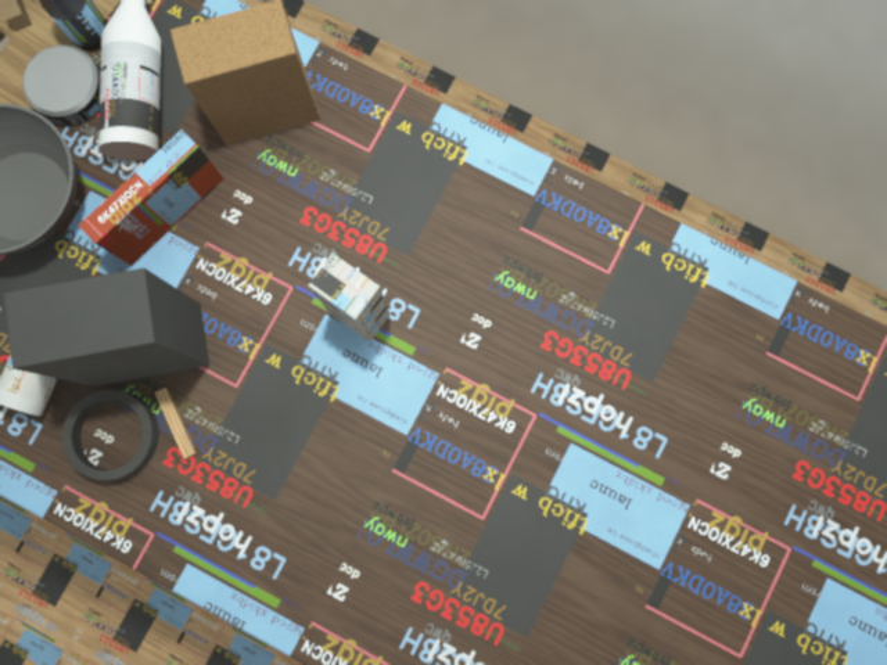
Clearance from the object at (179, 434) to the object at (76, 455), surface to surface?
11 mm
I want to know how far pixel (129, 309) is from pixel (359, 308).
206 mm
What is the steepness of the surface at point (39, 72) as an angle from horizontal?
0°
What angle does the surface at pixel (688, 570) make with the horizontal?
0°
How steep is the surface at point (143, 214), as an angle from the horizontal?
90°
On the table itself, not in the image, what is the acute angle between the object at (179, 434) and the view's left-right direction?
64°
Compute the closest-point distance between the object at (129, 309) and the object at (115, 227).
56 mm
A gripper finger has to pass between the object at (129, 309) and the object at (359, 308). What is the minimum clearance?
140 mm
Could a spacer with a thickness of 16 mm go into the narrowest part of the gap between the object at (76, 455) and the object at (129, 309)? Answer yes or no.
no
